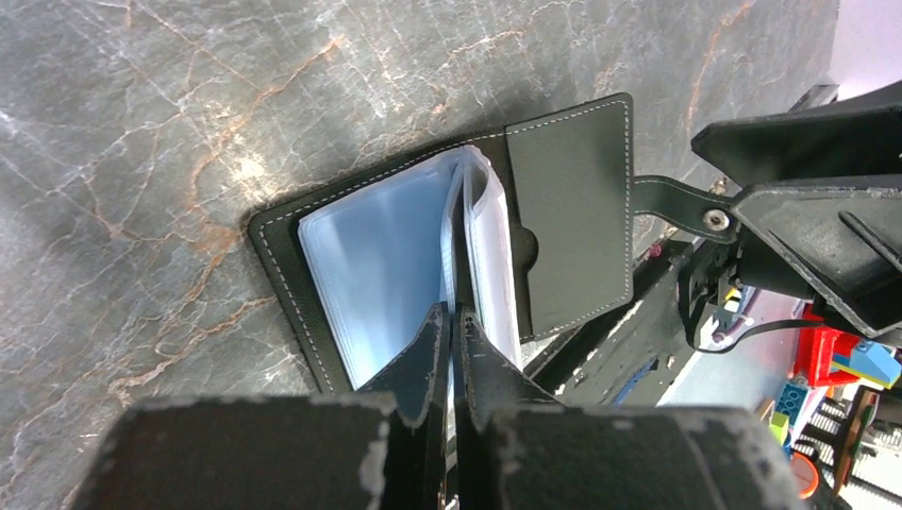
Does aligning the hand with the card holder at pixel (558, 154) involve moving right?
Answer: Yep.
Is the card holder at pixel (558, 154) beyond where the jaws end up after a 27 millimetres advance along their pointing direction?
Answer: Yep.
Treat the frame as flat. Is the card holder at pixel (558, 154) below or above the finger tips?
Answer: Above.
